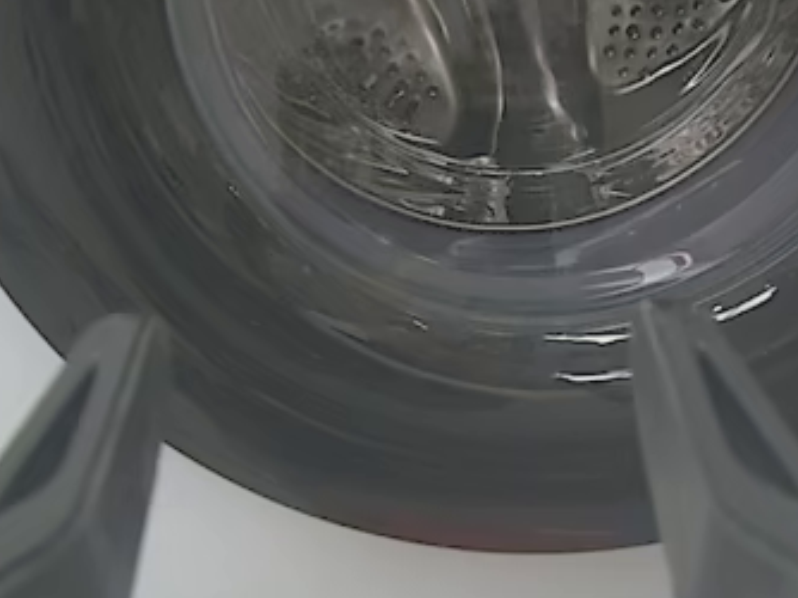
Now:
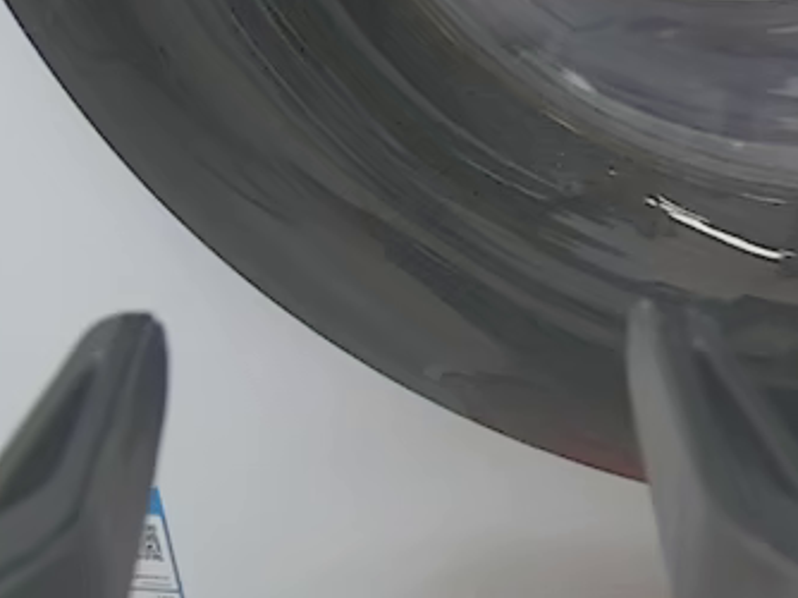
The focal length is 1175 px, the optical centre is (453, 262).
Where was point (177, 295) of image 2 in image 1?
hidden
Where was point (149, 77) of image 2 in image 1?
[85, 313]
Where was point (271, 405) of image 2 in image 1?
[178, 564]
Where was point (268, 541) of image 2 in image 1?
out of view
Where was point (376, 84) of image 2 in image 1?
[249, 309]
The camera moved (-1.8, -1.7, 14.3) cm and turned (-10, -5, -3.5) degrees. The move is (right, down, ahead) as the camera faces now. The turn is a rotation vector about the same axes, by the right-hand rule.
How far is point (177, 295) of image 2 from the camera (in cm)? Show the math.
In image 1: hidden, so can't triangulate
Estimated depth ≈ 42.9 cm
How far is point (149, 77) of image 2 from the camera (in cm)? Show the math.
In image 1: (85, 313)
Lens distortion: small
Corrected for the turn = (85, 313) rotated by (10, 5, 3.5) degrees = (196, 89)
Parallax in x = 196 - 149 = 47 px
Pixels from centre = 196 - 453 = -257 px
Depth = (focal length × move right - pixels from centre × move ahead) / parallax = (1175 × (-1.8) - (-257) × 14.3) / 47 = (-2115 - (-3675.1)) / 47 = 1560.1 / 47 = 33.2 cm
